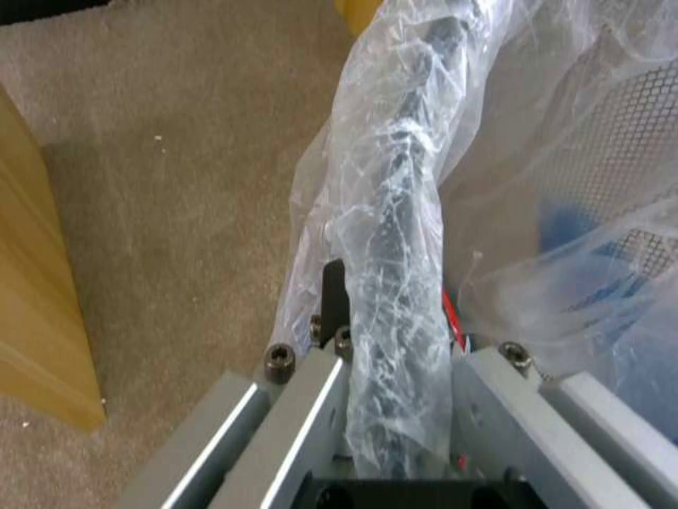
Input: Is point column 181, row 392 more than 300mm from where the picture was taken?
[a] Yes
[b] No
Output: a
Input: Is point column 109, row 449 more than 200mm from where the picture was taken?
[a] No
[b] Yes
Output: b
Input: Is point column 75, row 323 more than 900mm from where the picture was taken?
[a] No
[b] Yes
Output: a
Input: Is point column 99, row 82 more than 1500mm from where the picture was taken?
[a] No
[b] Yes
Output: a
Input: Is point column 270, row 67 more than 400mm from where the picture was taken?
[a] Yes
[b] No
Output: a
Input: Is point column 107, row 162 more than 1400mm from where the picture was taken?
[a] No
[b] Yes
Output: a
